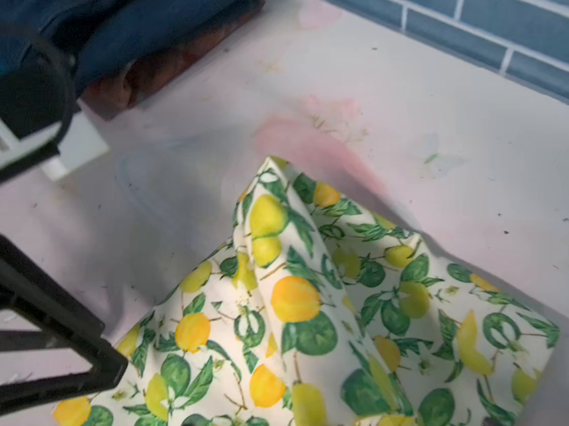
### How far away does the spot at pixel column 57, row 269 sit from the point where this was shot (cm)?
29.2

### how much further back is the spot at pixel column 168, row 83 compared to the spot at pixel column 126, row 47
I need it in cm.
5.2

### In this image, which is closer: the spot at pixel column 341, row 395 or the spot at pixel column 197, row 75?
spot at pixel column 341, row 395

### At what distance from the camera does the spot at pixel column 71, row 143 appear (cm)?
18.4

